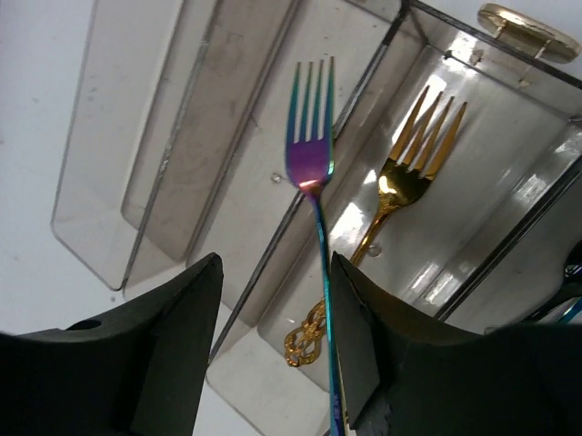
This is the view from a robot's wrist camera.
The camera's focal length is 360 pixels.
Q1. Guess how far point column 80, row 168 is from the lens.
(a) 16.6 centimetres
(b) 24.7 centimetres
(c) 36.7 centimetres
(d) 11.2 centimetres
A1. (b)

Q2. i need the depth for point column 474, row 200
(a) 11.0 centimetres
(b) 18.6 centimetres
A2. (b)

Q3. Distance of point column 154, row 406 from the lens?
(a) 44.7 centimetres
(b) 13.7 centimetres
(c) 24.7 centimetres
(d) 7.6 centimetres
A3. (d)

